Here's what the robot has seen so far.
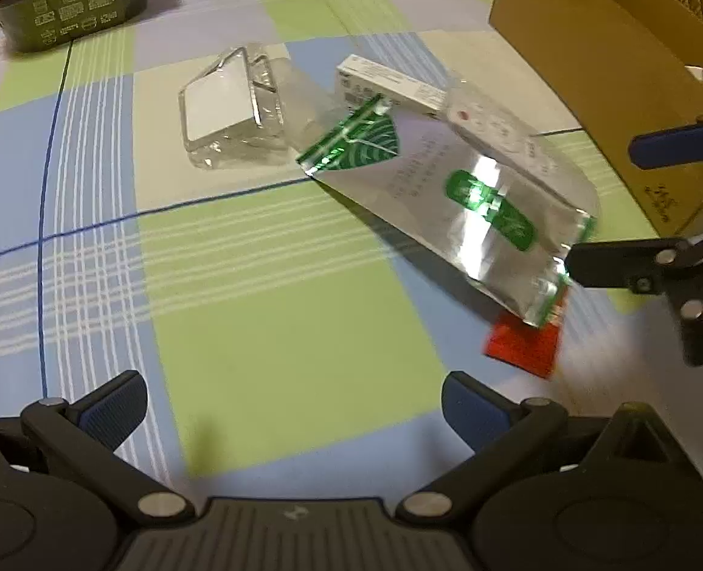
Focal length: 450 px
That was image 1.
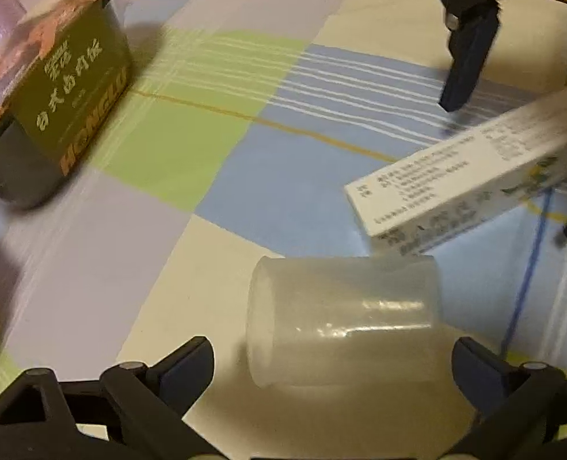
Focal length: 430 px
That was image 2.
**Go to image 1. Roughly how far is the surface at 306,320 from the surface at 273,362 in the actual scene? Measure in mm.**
31 mm

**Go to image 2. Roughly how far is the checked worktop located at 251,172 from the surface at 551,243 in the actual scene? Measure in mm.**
161 mm

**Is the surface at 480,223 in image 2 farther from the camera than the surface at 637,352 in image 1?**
no

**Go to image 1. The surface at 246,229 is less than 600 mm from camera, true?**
yes

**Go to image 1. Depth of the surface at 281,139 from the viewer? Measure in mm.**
306 mm

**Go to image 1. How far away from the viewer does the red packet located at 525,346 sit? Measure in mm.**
253 mm

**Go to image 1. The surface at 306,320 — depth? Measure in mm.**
253 mm

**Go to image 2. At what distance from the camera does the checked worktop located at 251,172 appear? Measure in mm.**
239 mm

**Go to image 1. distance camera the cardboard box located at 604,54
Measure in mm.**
322 mm

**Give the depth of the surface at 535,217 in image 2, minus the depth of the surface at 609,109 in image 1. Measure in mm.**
-167 mm

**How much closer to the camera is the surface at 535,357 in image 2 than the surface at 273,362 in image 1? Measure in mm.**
90 mm

